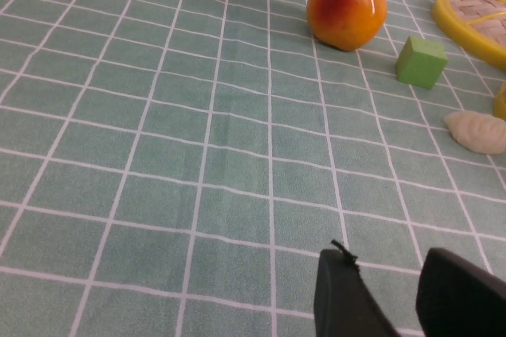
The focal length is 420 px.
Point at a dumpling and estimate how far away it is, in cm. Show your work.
Pixel: (482, 133)
Opposite edges: (475, 152), (483, 113)
Size in pixels = √((483 - 475)² + (152 - 113)²) = 40 px
True size ≈ 3.4 cm
Distance from the camera = focal length · true size / size in pixels = 420 · 3.4 / 40 = 35.7 cm
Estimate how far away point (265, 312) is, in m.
0.222
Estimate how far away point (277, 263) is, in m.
0.245
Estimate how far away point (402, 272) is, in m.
0.258
